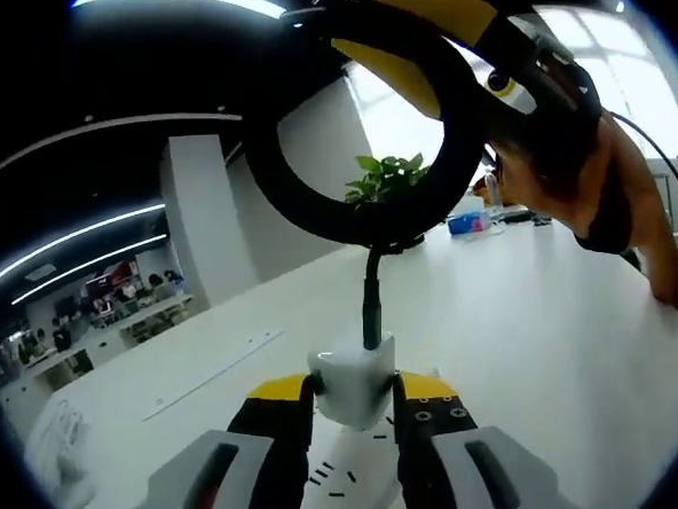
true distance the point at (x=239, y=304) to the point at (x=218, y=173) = 2.494m.
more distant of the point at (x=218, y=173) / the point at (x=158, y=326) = The point at (x=218, y=173).
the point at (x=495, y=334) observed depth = 0.201m.
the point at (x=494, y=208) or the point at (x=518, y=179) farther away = The point at (x=494, y=208).
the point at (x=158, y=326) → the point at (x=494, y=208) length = 3.170m.
